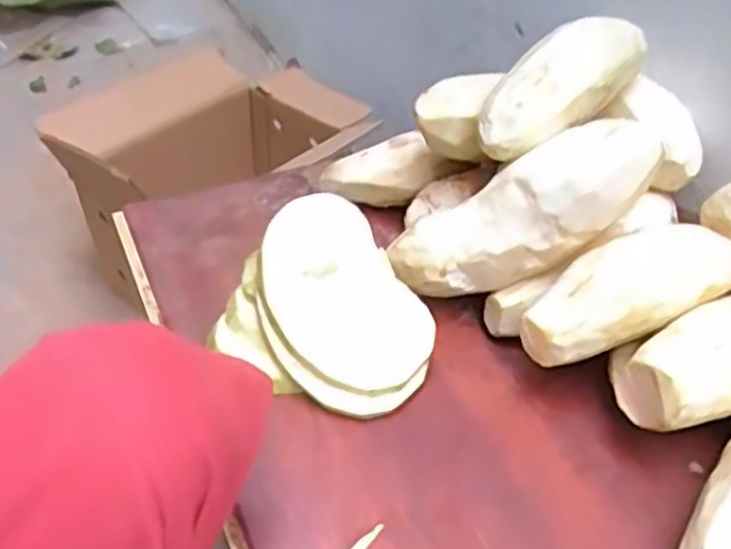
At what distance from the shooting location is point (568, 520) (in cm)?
43.3

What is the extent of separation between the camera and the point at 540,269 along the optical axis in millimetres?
488

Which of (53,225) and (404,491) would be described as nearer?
(404,491)

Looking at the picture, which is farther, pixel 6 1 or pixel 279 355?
pixel 6 1

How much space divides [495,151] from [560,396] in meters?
0.169

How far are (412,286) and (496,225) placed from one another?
0.070 m

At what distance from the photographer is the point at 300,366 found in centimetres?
46.5

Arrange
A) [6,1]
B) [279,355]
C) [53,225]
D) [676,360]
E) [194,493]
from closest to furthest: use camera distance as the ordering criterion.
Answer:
1. [194,493]
2. [676,360]
3. [279,355]
4. [53,225]
5. [6,1]

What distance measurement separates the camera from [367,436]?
1.517 feet

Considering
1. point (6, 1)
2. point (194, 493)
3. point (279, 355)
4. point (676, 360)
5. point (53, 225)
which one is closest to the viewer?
point (194, 493)

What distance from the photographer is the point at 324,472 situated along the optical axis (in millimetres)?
444

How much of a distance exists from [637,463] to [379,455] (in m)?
0.163

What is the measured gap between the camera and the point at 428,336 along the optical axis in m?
0.486

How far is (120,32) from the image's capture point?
123.6cm

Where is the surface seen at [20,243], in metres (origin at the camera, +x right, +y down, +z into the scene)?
(-0.451, -0.040, 0.956)

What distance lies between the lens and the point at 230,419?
30.6 cm

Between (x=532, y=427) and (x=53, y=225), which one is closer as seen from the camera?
(x=532, y=427)

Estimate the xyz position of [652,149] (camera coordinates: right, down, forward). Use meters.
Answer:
(0.172, -0.075, 0.438)

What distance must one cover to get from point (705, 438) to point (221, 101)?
61.4 centimetres

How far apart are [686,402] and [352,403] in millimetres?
197

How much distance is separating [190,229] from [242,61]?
0.647m

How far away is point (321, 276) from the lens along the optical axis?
0.475 metres

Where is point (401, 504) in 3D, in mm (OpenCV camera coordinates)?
(21, 137, 433)
